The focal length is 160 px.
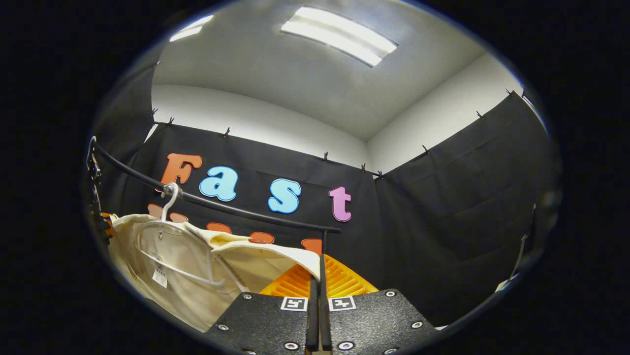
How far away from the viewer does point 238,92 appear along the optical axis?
1.719 m

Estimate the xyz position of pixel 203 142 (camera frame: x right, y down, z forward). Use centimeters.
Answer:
(-78.2, -30.6, 85.0)

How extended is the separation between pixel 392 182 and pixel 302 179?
2.746 ft

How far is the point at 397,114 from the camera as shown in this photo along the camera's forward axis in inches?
75.74

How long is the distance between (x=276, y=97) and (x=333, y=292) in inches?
93.07

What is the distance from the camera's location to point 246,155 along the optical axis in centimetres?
98.6

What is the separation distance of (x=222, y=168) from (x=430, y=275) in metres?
1.596

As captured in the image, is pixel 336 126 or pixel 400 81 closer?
pixel 400 81

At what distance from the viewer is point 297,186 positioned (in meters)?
1.027

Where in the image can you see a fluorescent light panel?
(339,36)

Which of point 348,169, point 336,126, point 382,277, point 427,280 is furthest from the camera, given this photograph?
point 336,126

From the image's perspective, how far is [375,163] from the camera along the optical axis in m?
2.132

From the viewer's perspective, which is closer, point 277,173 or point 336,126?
point 277,173

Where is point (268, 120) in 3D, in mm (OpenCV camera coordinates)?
(-616, -897, 1848)

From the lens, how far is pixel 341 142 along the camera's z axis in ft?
7.891

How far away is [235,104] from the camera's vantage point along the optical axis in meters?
1.649

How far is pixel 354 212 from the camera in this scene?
1146 mm

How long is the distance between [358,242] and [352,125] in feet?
6.561
